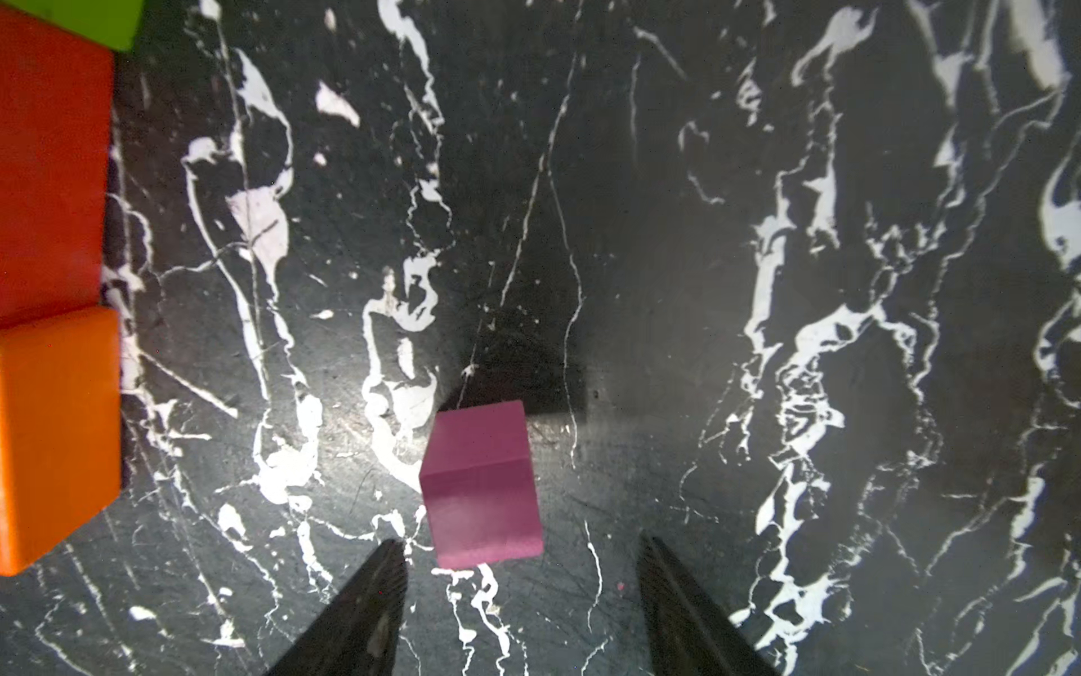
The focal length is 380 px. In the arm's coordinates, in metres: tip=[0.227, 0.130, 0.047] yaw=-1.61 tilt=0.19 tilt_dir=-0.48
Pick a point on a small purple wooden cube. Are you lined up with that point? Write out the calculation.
Small purple wooden cube: at (478, 487)
Going straight down, the gripper lands at: (544, 540)
Offset right in the picture ≈ -0.018 m
Offset up in the picture ≈ 0.015 m
Picture right, in the arm's axes = (cos(yaw), sin(yaw)) = (cos(-1.61), sin(-1.61)) = (-0.039, -0.999)
Picture up, in the arm's axes = (-sin(yaw), cos(yaw)) = (0.999, -0.039)
Move = offset right · picture right + offset up · picture up = -0.018 · (-0.039, -0.999) + 0.015 · (0.999, -0.039) = (0.016, 0.017) m
Goal = tip + move = (0.227, 0.130) + (0.016, 0.017) = (0.243, 0.147) m
Distance to move = √(0.016² + 0.017²) = 0.023 m
Lined up (within 0.02 m)? 0.023 ≥ 0.02, so no
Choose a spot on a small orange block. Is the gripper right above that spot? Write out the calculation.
Small orange block: at (80, 421)
Going straight down, the gripper lands at: (544, 540)
Offset right in the picture ≈ -0.125 m
Offset up in the picture ≈ 0.026 m
Picture right, in the arm's axes = (cos(yaw), sin(yaw)) = (cos(-1.61), sin(-1.61)) = (-0.039, -0.999)
Picture up, in the arm's axes = (-sin(yaw), cos(yaw)) = (0.999, -0.039)
Move = offset right · picture right + offset up · picture up = -0.125 · (-0.039, -0.999) + 0.026 · (0.999, -0.039) = (0.031, 0.124) m
Goal = tip + move = (0.227, 0.130) + (0.031, 0.124) = (0.258, 0.254) m
Distance to move = √(0.031² + 0.124²) = 0.128 m
Lined up (within 0.02 m)? 0.128 ≥ 0.02, so no
